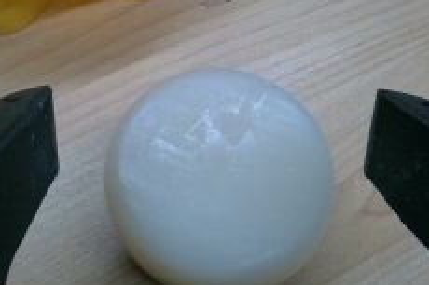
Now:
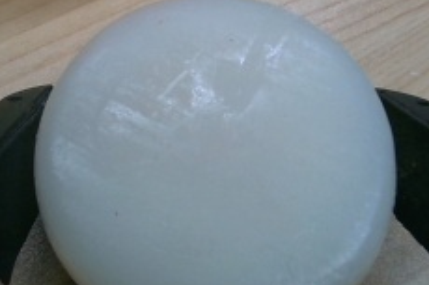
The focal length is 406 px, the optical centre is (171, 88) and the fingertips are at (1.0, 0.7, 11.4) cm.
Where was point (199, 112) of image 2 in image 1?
[211, 145]
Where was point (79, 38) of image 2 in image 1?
[117, 93]
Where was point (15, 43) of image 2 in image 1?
[70, 97]
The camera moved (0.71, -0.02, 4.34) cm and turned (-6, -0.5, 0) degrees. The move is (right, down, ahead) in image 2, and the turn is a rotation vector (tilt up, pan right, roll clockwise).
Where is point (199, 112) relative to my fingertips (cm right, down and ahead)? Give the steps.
In image 1: (211, 145)
Lens distortion: small
Corrected for the turn = (211, 145) rotated by (6, 0.5, 0) degrees = (214, 102)
Disparity in x = 214 - 199 = 15 px
Pixels from centre = 214 - 171 = 43 px
Depth = (focal length * move right - pixels from centre * move ahead) / disparity = (406 * 0.71 - 43 * 4.34) / 15 = (288.26 - 186.62) / 15 = 101.64 / 15 = 6.8 cm
Right of the camera = (x - centre x) * depth / focal length = (199 - 171) * 6.8 / 406 = 0.5 cm
Down from the camera = (y - centre y) * depth / focal length = (112 - 88) * 6.8 / 406 = 0.4 cm
Offset = (right, down, depth) - fingertips = (0.5, 0.4, 6.8) - (1.0, 0.7, 11.4) = (-0.5, -0.3, -4.6) cm
If I closed now, would that point be between the fingertips? maybe
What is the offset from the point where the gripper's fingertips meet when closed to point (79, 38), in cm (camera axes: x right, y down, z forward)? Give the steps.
In image 1: (117, 93)
Lens distortion: small
Corrected for the turn = (117, 93) rotated by (6, 0.5, 0) degrees = (120, 50)
Disparity in x = 120 - 79 = 41 px
Pixels from centre = 120 - 171 = -51 px
Depth = (focal length * move right - pixels from centre * move ahead) / disparity = (406 * 0.71 - (-51) * 4.34) / 41 = (288.26 - (-221.34)) / 41 = 509.6 / 41 = 12.4 cm
Right of the camera = (x - centre x) * depth / focal length = (79 - 171) * 12.4 / 406 = -2.8 cm
Down from the camera = (y - centre y) * depth / focal length = (38 - 88) * 12.4 / 406 = -1.5 cm
Offset = (right, down, depth) - fingertips = (-2.8, -1.5, 12.4) - (1.0, 0.7, 11.4) = (-3.8, -2.2, 1.0) cm
If I closed now, would that point be between the fingertips? no
